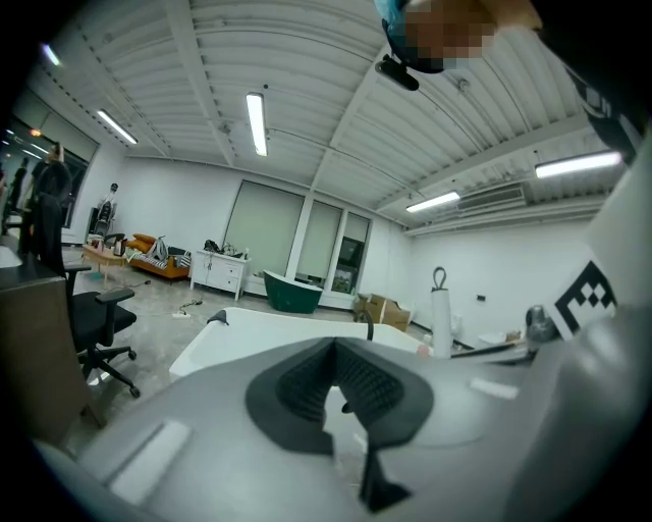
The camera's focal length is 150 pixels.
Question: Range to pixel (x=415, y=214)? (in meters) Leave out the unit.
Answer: 3.378

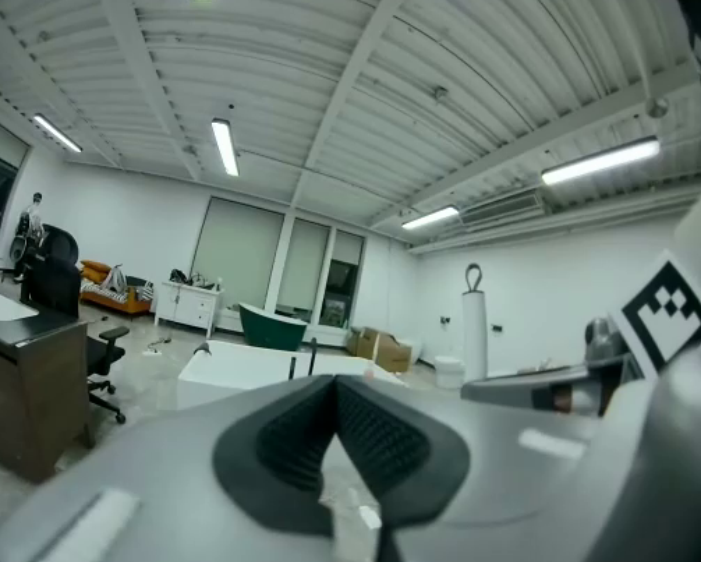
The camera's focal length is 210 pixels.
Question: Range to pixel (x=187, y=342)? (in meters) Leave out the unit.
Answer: 2.339

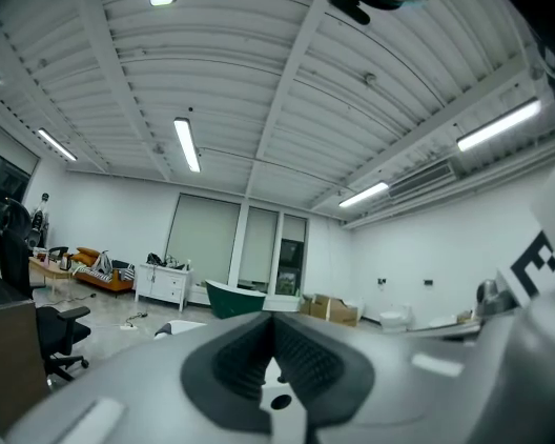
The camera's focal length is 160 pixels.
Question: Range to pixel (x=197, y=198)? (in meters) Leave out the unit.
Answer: 3.412

